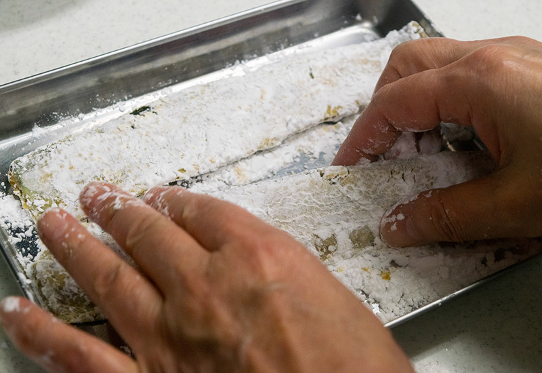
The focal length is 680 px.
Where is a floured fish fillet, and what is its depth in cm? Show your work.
Pixel: (205, 124)
Endpoints: (15, 192), (422, 32)
Size in the image = sqrt((422 - 15)**2 + (192 - 32)**2) = 437 px
True size ~ 18.5 cm
Distance from the camera = focal length * true size / size in the image = 680 * 18.5 / 437 = 28.8 cm
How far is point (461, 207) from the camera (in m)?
0.241
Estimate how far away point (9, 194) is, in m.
0.277
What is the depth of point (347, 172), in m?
0.269
